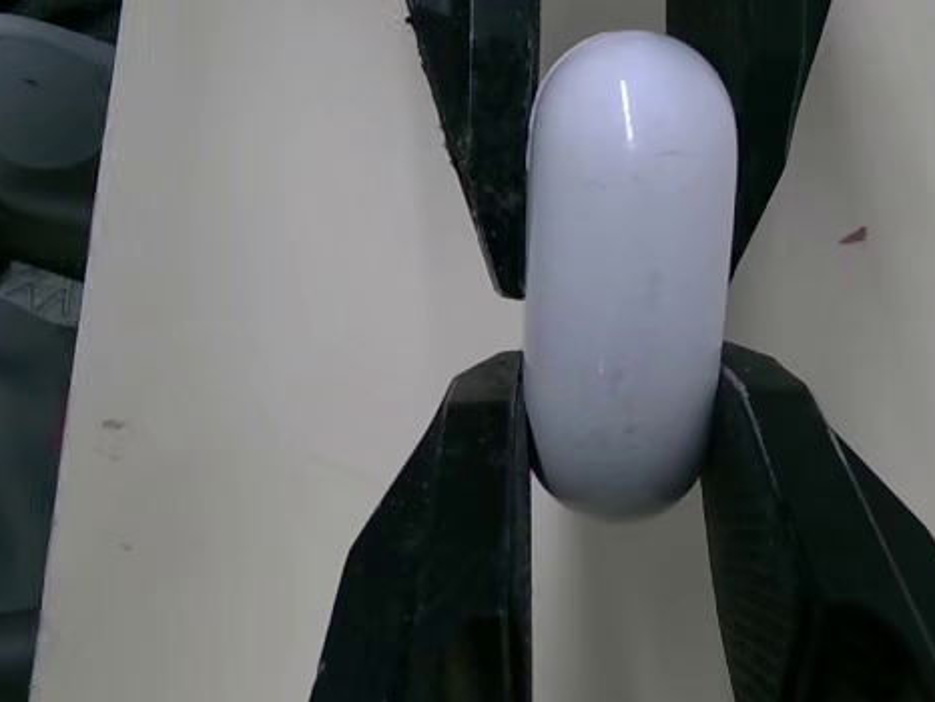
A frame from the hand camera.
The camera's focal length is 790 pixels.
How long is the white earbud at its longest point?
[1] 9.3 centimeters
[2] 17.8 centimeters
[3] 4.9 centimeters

[3]

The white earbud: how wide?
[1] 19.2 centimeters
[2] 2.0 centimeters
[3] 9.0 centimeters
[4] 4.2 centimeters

[2]

